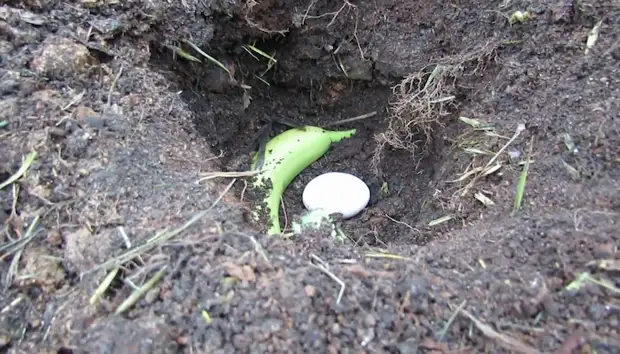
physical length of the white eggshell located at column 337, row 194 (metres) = 0.057
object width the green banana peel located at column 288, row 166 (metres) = 0.038
